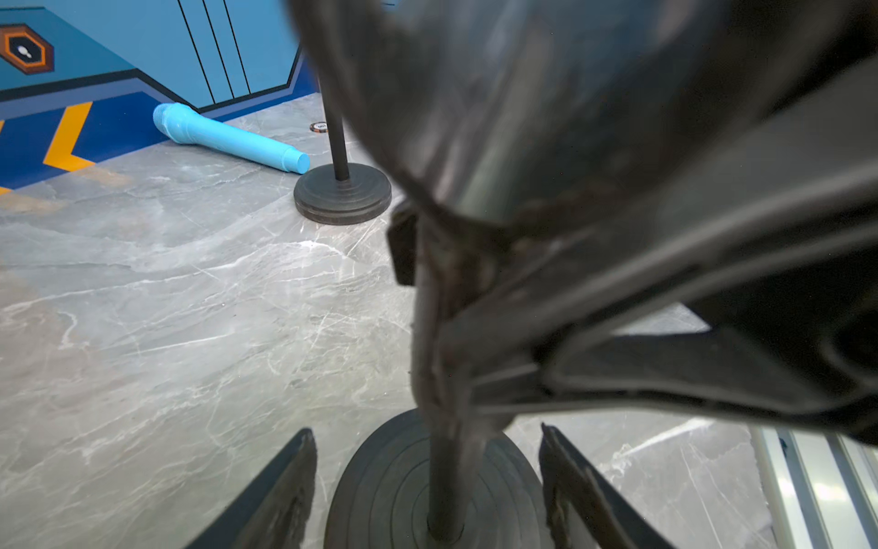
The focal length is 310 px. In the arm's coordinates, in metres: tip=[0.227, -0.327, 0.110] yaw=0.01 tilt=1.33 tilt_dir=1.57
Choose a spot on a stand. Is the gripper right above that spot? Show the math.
Stand: at (380, 499)
Spot straight below the gripper: (416, 522)
Offset right in the image ~ -0.019 m
Offset up in the image ~ 0.009 m
Image right, in the arm's axes = (cos(yaw), sin(yaw)) = (cos(0.01), sin(0.01)) = (1.000, 0.010)
Image up, in the arm's axes = (-sin(yaw), cos(yaw)) = (-0.010, 1.000)
Move = offset right * image right + offset up * image up = -0.019 * (1.000, 0.010) + 0.009 * (-0.010, 1.000) = (-0.019, 0.009) m
New position = tip + move = (0.227, -0.327) + (-0.019, 0.009) = (0.208, -0.318) m
Length of the move = sqrt((-0.019)**2 + 0.009**2) = 0.021 m
Lined up (within 0.02 m)? 0.021 >= 0.02, so no
